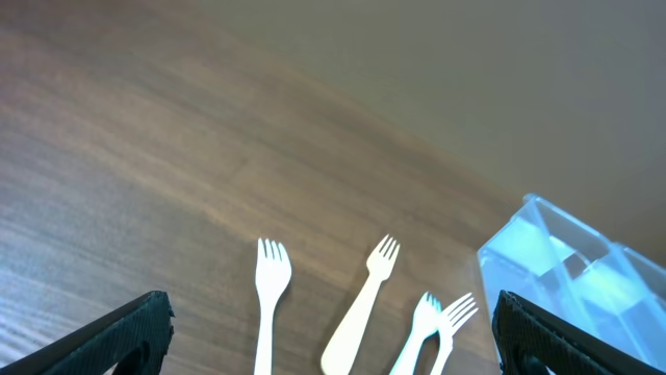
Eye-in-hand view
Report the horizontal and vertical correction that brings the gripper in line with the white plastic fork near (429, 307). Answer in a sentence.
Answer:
Shift it 9.0 cm right and 16.6 cm down.
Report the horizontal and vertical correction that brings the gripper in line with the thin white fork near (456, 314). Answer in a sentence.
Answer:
Shift it 11.9 cm right and 18.0 cm down.
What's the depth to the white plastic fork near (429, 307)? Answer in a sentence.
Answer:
That's 31.3 cm.
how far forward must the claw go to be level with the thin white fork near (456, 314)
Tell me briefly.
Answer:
Approximately 16.7 cm.
